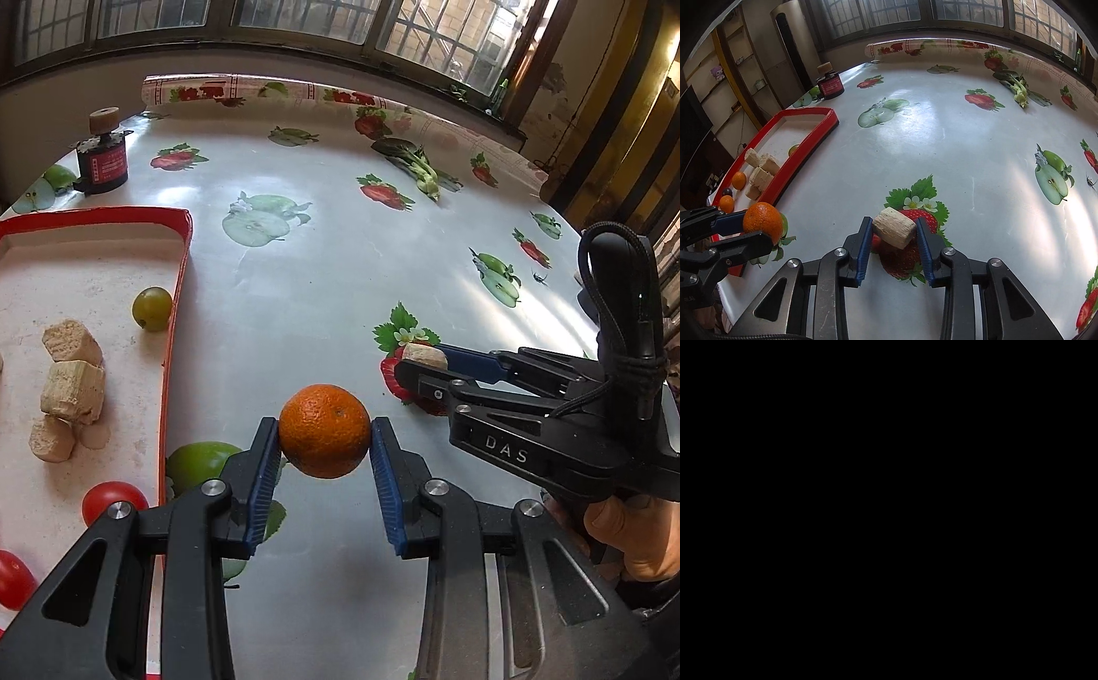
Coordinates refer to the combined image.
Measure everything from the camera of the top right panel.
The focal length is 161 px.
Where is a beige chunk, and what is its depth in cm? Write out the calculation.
Position in the image: (893, 228)
Endpoints: (876, 216), (911, 239)
Apparent size = sqrt((911 - 876)**2 + (239 - 216)**2) = 42 px
Physical size ~ 3.1 cm
Depth = focal length * physical size / apparent size = 161 * 3.1 / 42 = 11.9 cm
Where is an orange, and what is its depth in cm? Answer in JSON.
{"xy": [762, 219], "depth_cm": 8.4}
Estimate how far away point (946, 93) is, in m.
0.256
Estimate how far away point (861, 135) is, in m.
0.217
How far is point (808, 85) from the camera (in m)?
1.464
